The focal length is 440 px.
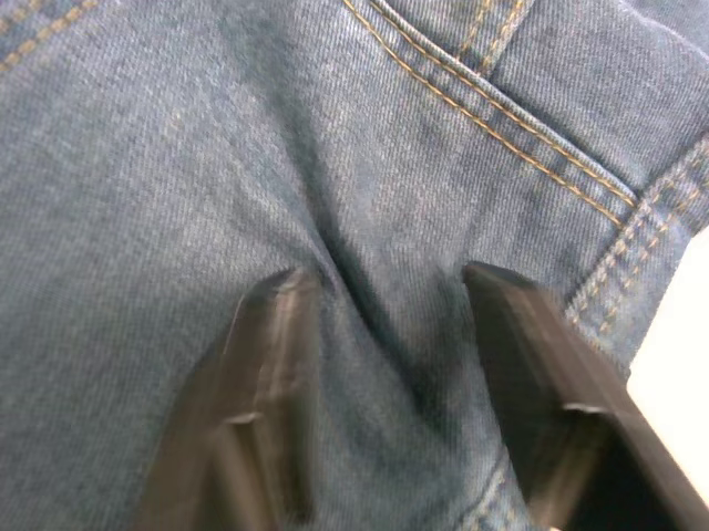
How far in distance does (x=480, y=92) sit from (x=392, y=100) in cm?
2.2

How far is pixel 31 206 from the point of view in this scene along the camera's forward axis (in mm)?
85

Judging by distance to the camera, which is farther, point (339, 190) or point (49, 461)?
point (339, 190)

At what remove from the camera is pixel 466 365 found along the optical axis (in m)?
0.097

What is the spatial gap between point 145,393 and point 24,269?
3.3cm

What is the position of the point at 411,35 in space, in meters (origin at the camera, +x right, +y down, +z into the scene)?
(0.015, -0.056, 0.107)

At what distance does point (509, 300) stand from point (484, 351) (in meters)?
0.013

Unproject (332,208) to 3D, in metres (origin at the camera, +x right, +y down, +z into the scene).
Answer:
(-0.005, -0.012, 0.101)

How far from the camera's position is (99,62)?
0.296ft

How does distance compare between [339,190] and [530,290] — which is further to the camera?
[339,190]

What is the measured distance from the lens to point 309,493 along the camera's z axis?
0.230 feet

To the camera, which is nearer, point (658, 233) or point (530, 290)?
point (530, 290)

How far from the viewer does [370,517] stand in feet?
0.290

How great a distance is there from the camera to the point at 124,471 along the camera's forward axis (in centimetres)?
7.9

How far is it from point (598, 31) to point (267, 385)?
0.392ft

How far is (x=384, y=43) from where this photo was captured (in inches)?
4.19

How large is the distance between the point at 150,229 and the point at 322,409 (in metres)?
0.053

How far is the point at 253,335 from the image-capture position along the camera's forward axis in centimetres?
6.8

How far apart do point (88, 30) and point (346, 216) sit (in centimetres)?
6.7

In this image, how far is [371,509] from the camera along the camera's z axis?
8.9 centimetres

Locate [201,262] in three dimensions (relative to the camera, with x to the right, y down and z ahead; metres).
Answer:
(-0.032, 0.000, 0.091)
